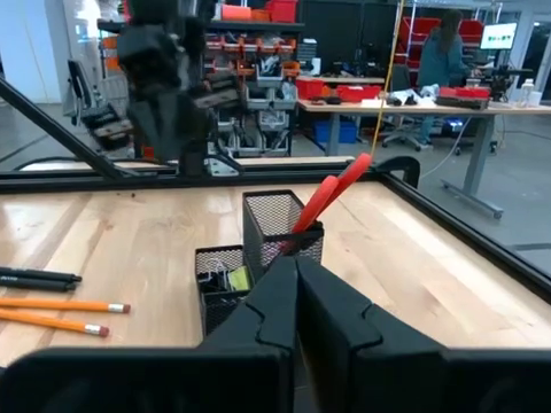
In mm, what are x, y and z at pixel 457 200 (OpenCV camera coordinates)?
(1427, -50, 2990)

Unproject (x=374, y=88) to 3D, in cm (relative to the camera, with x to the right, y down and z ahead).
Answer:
(64.6, -77.3, 247.1)

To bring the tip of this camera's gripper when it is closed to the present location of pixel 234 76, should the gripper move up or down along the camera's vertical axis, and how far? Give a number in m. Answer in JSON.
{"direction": "up", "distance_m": 0.160}

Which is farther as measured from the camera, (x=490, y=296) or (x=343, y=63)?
(x=343, y=63)

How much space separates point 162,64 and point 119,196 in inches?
11.96

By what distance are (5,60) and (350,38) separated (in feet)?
13.188

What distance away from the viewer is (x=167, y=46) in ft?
1.244

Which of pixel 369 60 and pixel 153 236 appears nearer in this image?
pixel 153 236

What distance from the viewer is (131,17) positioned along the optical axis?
40.6 cm

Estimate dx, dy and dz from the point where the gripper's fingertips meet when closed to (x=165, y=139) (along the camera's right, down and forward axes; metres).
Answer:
(-0.121, -0.090, 0.277)

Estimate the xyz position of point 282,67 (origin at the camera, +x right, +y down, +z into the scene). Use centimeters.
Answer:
(3.9, -80.3, 214.2)

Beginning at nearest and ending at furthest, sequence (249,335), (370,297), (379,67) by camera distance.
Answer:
(249,335), (370,297), (379,67)

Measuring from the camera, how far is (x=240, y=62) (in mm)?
2120

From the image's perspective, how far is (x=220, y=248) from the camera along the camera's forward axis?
1.296ft

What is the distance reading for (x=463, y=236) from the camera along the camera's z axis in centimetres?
52.1

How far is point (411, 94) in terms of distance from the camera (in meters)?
2.461

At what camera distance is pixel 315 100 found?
2452 mm

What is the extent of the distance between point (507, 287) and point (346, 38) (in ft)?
14.809

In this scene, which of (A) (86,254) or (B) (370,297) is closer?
(B) (370,297)

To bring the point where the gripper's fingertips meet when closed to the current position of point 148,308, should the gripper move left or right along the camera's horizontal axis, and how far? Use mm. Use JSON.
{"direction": "left", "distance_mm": 131}

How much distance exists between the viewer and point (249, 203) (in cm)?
36.7

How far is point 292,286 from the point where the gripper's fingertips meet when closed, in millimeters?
26

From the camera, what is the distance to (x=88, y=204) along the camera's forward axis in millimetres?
582

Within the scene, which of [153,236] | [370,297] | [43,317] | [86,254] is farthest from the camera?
[153,236]

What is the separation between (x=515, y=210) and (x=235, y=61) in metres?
2.310

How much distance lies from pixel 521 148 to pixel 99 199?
5157 millimetres

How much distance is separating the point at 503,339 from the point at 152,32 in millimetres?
449
